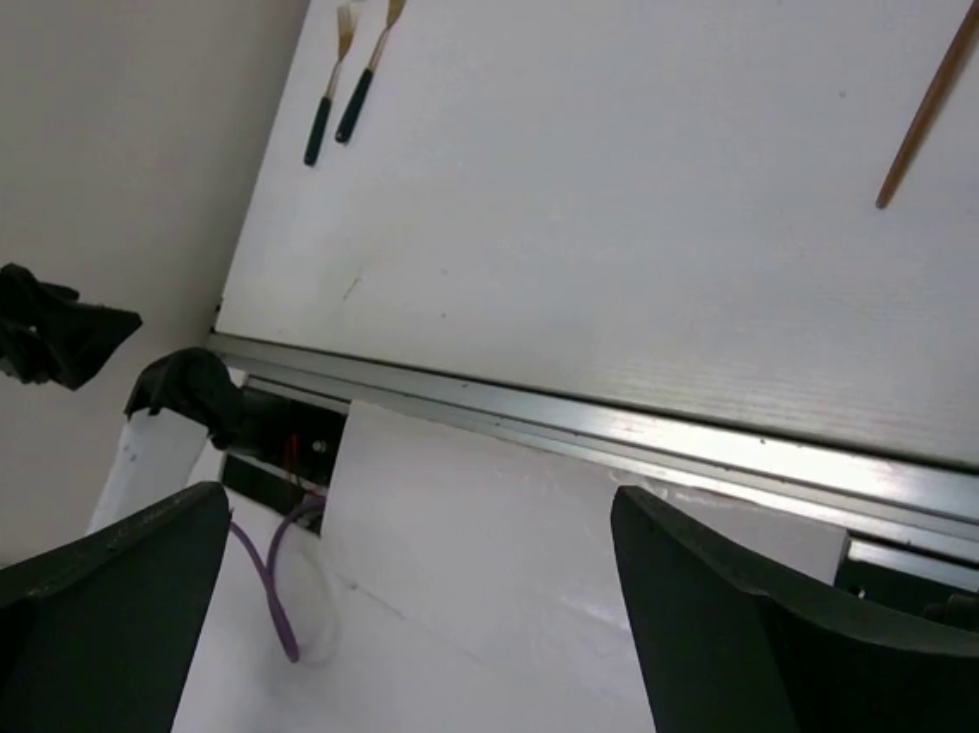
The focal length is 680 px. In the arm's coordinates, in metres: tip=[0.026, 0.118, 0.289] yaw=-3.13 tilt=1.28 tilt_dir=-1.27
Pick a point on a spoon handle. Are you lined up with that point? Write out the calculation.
Spoon handle: at (926, 107)
Where the gripper would land, going straight down: (813, 561)
Gap right in the image ≈ 0.086 m
Gap up in the image ≈ 0.225 m
Image right, in the arm's axes = (cos(yaw), sin(yaw)) = (cos(-3.13), sin(-3.13)) = (-1.000, -0.012)
Image up, in the arm's axes = (-sin(yaw), cos(yaw)) = (0.012, -1.000)
Move = gap right * image right + gap up * image up = 0.086 * (-1.000, -0.012) + 0.225 * (0.012, -1.000) = (-0.083, -0.226) m
Goal = tip + move = (0.026, 0.118) + (-0.083, -0.226) = (-0.057, -0.108) m
Length of the move = sqrt((-0.083)^2 + (-0.226)^2) = 0.241 m
Lined up (within 0.02 m)? 0.241 >= 0.02, so no
